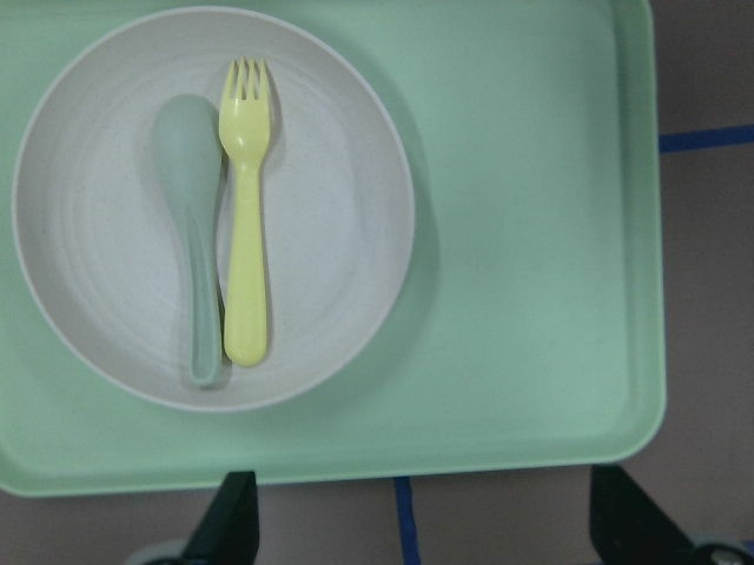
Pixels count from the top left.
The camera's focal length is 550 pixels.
<question>Figure out the distance from the fingertips to the pale yellow fork seen at column 244, row 106. [centimeters] Just the number.</question>
<answer>19.7</answer>
<question>How far forward along the gripper's axis does the mint-green tray seen at column 516, row 356 sit relative to the gripper's fingertips? [centimeters] Just the number.</question>
<answer>14.0</answer>
<question>How far left/right must the TCP travel to sit in line with the mint-green tray seen at column 516, row 356? [centimeters]</question>
<answer>right by 6.1</answer>
